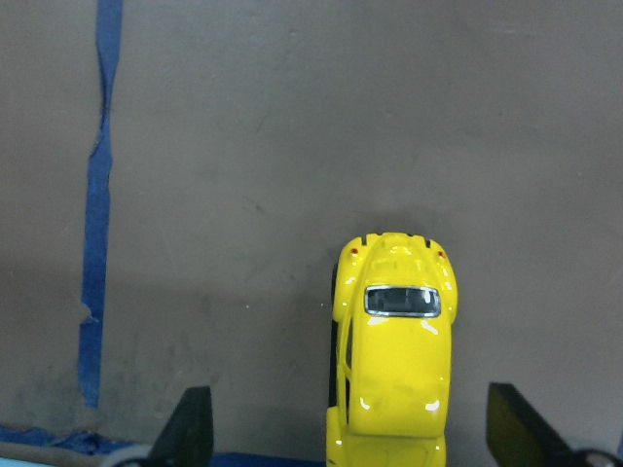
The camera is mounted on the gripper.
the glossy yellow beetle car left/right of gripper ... Right.
